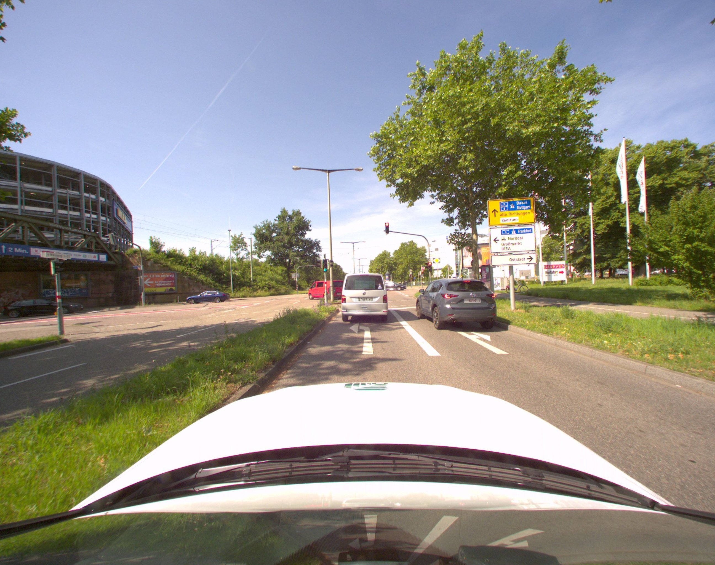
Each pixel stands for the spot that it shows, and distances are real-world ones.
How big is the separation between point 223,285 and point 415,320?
38.6m

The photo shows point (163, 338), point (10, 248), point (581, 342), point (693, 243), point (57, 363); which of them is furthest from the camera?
point (10, 248)

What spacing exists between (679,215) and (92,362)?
67.3 ft

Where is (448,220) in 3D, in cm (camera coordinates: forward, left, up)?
(1606, -518, 359)

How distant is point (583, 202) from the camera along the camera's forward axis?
10832mm

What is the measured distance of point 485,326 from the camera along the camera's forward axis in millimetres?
8724

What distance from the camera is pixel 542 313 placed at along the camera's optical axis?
10.1 metres

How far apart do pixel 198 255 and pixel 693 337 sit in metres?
54.4

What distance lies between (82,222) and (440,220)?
80.0 metres

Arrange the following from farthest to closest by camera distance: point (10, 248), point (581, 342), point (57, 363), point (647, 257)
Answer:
point (10, 248) > point (647, 257) > point (57, 363) > point (581, 342)

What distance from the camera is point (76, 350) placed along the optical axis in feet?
26.2

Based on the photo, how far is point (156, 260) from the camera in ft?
115

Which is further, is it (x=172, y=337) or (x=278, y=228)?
(x=278, y=228)

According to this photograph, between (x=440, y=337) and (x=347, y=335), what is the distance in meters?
2.67

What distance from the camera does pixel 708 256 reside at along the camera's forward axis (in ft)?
35.8

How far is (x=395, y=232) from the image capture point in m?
20.8

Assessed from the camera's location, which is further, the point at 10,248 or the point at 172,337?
the point at 10,248

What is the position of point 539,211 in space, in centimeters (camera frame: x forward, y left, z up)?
(1416, -934, 362)

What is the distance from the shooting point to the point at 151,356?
6.50 m

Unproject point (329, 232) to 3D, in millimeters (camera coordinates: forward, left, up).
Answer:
(20333, 2502, 3646)

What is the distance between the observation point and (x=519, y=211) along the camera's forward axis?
1168 centimetres

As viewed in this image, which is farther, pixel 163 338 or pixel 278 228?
pixel 278 228

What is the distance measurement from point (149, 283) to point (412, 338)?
128ft
